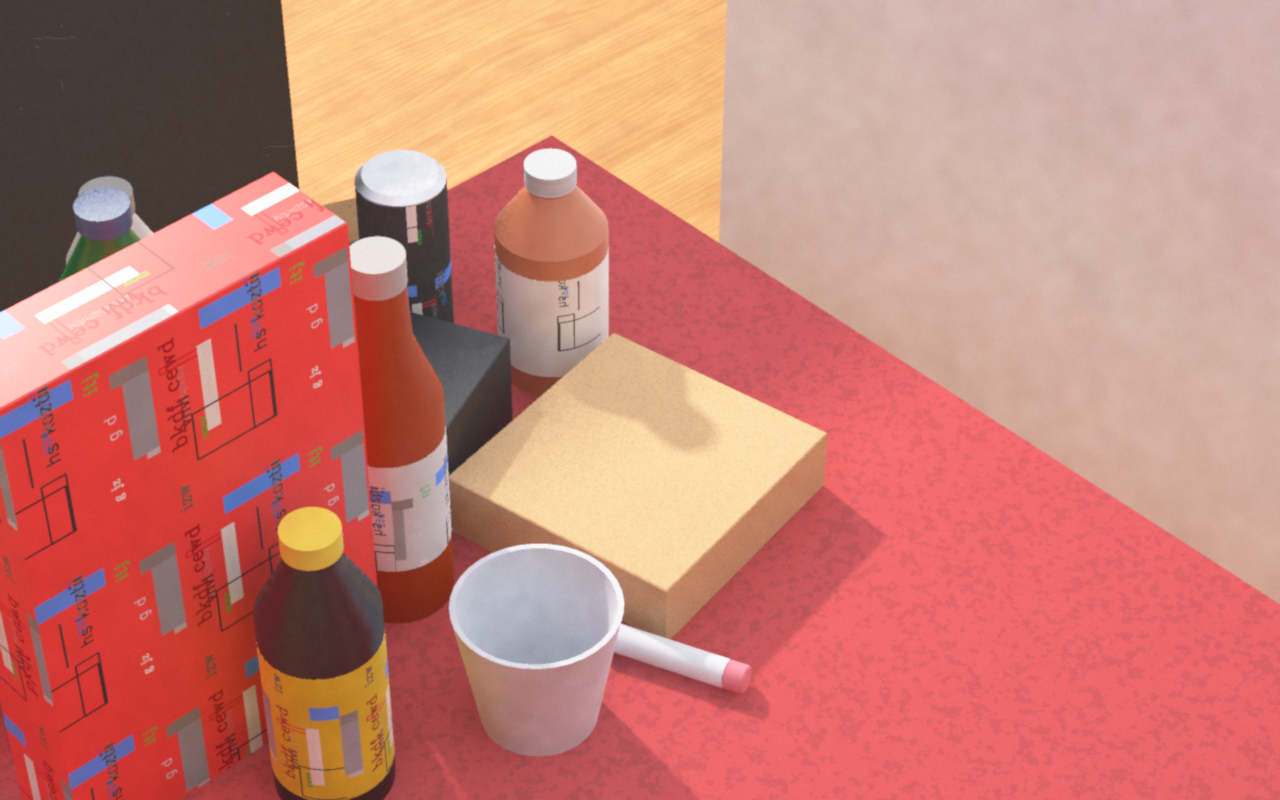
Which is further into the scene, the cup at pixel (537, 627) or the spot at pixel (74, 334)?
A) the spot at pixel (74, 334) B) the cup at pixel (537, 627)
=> B
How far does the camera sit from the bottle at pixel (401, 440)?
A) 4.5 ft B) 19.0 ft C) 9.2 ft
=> A
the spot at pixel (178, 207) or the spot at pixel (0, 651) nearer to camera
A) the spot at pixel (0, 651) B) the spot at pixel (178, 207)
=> A
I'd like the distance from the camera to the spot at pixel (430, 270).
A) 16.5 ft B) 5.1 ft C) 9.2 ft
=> B
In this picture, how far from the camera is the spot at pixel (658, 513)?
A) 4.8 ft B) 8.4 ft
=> A
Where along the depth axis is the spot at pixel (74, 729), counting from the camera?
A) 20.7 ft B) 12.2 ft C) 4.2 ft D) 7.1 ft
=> C
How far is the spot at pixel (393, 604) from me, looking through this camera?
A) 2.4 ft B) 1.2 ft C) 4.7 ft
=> C
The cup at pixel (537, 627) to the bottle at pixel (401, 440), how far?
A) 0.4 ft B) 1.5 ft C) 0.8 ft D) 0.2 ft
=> A
